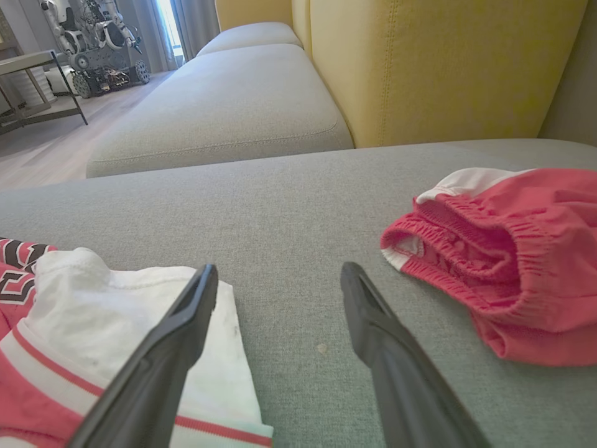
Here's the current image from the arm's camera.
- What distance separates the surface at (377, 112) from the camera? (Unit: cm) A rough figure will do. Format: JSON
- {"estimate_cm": 56}
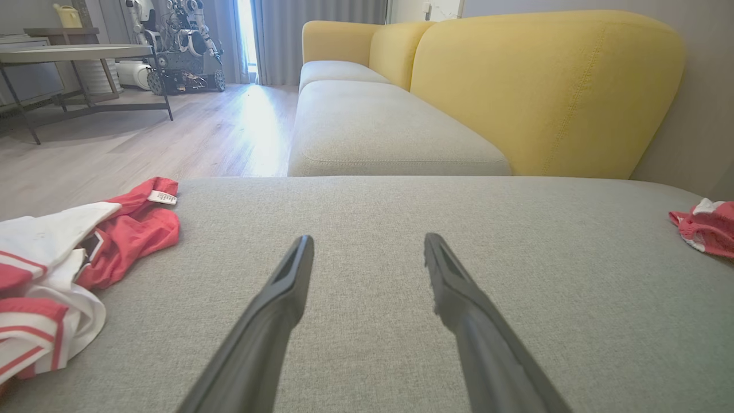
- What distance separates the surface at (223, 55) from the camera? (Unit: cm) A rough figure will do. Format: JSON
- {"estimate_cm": 315}
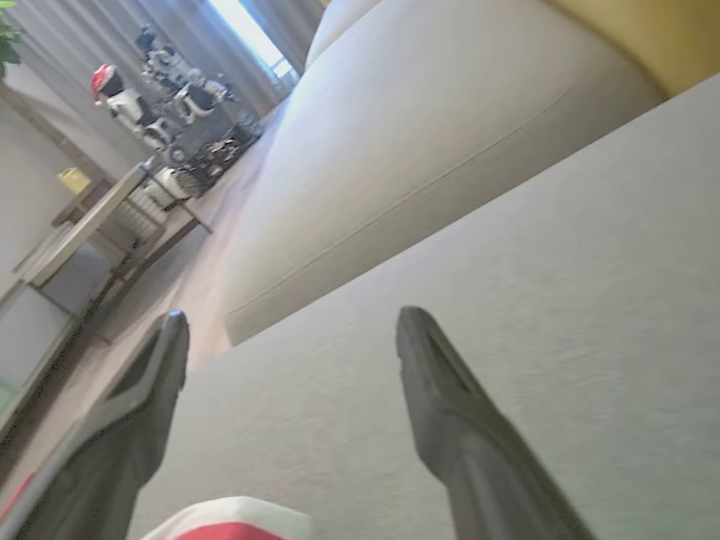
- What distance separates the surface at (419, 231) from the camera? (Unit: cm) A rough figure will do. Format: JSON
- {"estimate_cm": 57}
